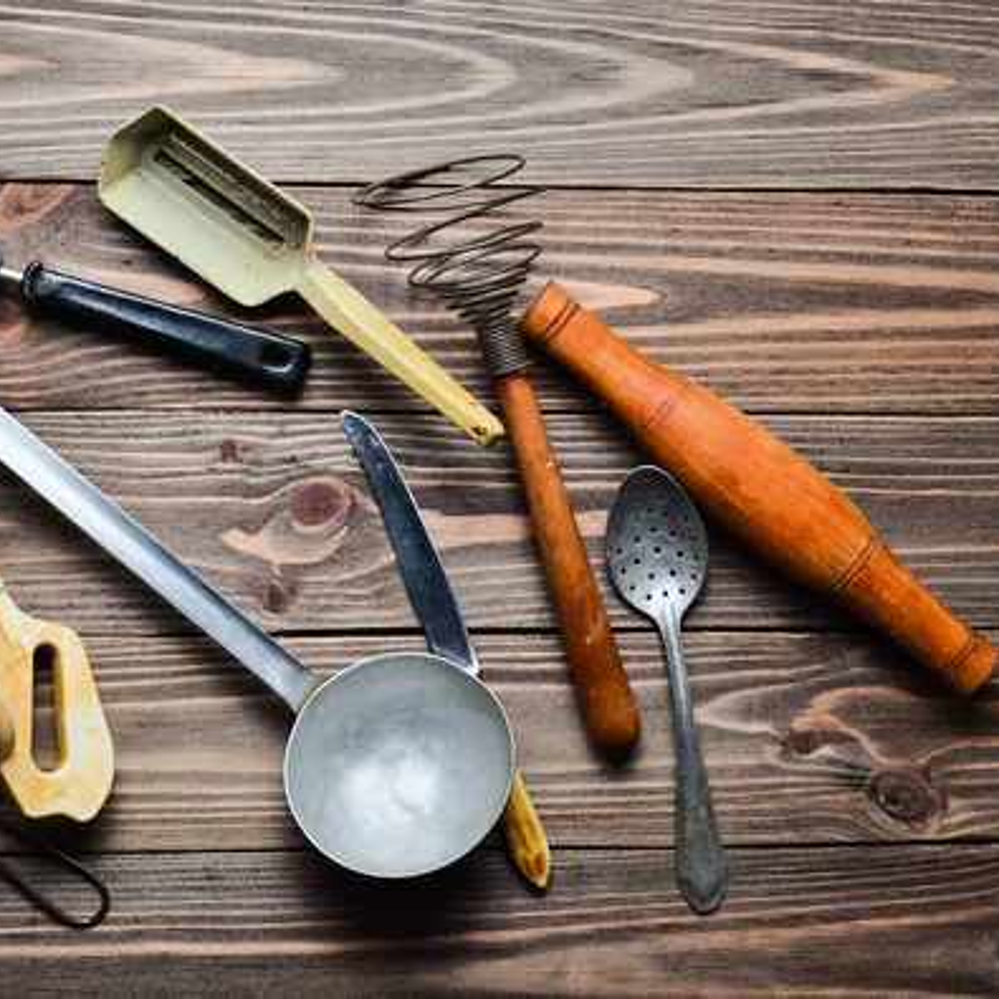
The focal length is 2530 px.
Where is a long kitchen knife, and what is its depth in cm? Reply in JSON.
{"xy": [438, 618], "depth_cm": 111.7}
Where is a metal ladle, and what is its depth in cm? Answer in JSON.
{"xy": [352, 729], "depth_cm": 111.6}
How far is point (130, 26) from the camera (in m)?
1.149
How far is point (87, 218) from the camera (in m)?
1.144
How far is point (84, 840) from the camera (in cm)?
111.8
